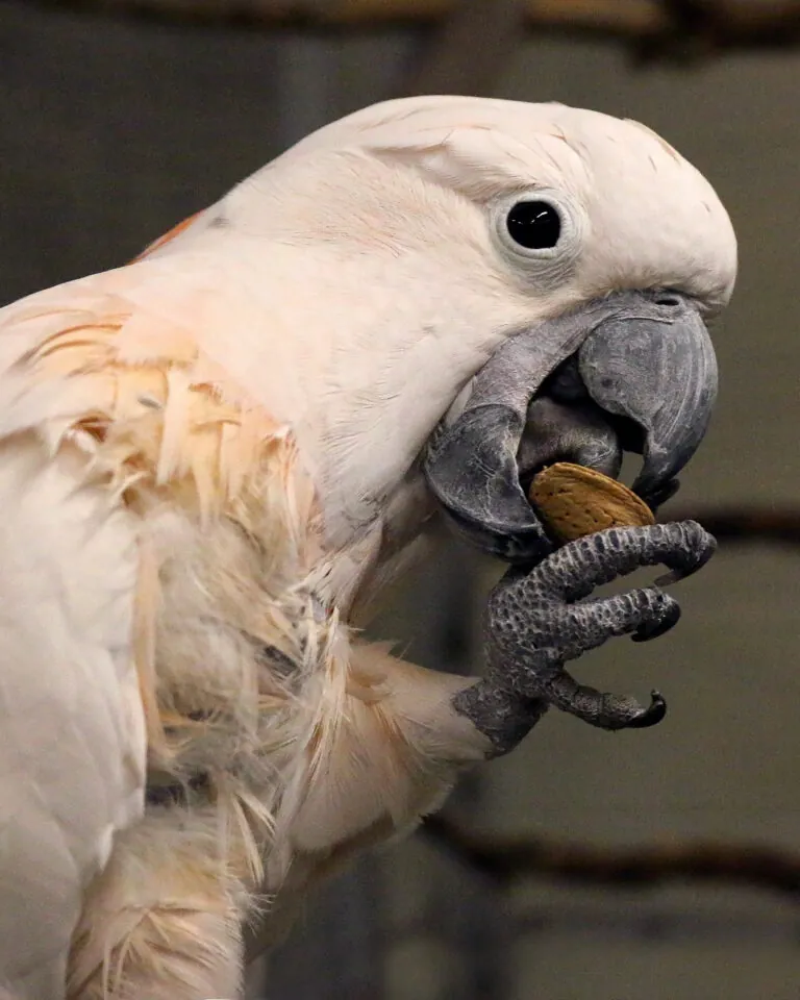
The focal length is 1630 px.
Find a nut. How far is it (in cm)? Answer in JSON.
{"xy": [584, 502], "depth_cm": 33.9}
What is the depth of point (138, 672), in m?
0.312
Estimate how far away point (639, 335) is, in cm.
34.1
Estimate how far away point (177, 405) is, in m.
0.317
